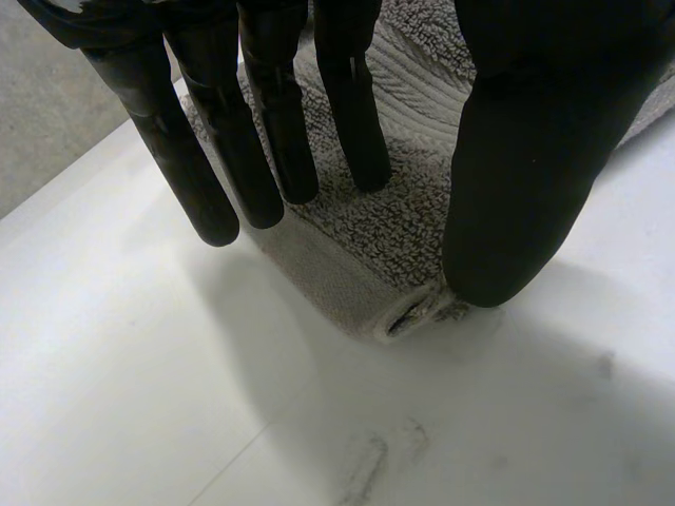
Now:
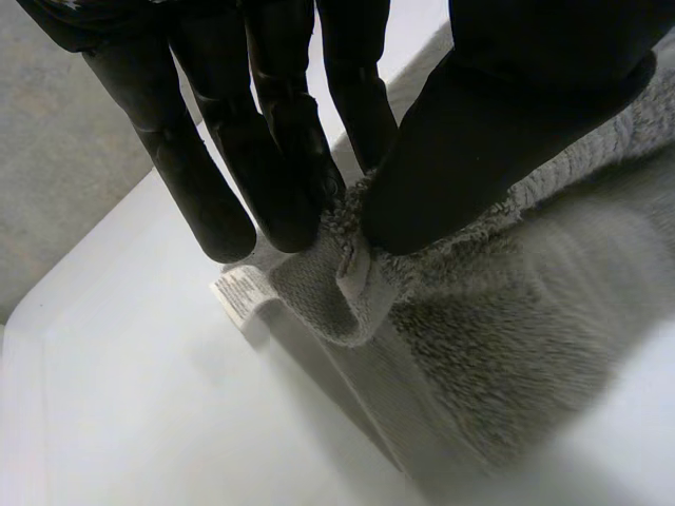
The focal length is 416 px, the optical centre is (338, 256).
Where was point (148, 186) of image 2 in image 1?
[108, 144]
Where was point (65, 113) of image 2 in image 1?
[17, 49]
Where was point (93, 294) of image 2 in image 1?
[25, 254]
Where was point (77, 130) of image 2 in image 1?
[31, 70]
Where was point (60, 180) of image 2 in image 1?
[7, 127]
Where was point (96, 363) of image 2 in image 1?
[8, 329]
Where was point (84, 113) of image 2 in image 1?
[41, 52]
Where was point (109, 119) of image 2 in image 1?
[70, 64]
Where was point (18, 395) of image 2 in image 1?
out of view
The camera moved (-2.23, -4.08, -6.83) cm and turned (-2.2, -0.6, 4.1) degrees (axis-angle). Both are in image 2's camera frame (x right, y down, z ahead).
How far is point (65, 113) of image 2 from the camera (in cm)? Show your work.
Match in image 1: (17, 49)
Lens distortion: small
With the camera's turn undone = (17, 49) rotated by (2.2, 0.6, -4.1) degrees = (3, 54)
Shift in x = 3 - 65 = -62 px
Pixels from centre = 3 - 338 = -335 px
Depth = (focal length * move right - pixels from centre * move ahead) / shift = (416 * (-2.23) - (-335) * (-6.83)) / (-62) = (-927.68 - 2288.05) / (-62) = -3215.73 / (-62) = 51.9 cm
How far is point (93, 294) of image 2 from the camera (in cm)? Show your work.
Match in image 1: (25, 254)
Lens distortion: small
With the camera's turn undone = (25, 254) rotated by (2.2, 0.6, -4.1) degrees = (32, 260)
Shift in x = 32 - 93 = -61 px
Pixels from centre = 32 - 338 = -306 px
Depth = (focal length * move right - pixels from centre * move ahead) / shift = (416 * (-2.23) - (-306) * (-6.83)) / (-61) = (-927.68 - 2089.98) / (-61) = -3017.66 / (-61) = 49.5 cm
